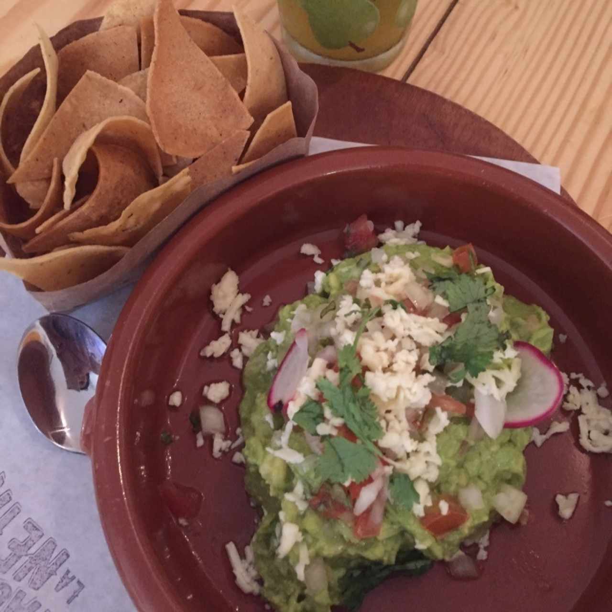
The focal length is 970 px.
Query: For a 2 cm opening, is the metal spoon at pixel (59, 376) narrow enough? Yes or no?
Result: No.
Query: Any idea how wide the cilantro sprig at pixel (470, 343) is? I need it in cm. Leave out the unit.
Result: 2.4
Query: How wide is the diced tomato at pixel (443, 519) where the fingers would close on it? I need it in cm. Leave out the unit.
Result: 1.3
Query: What's the minimum gripper opening that fits around the crumbled white cheese at pixel (244, 568)? I need it in cm. Leave out the unit.
Result: 0.9
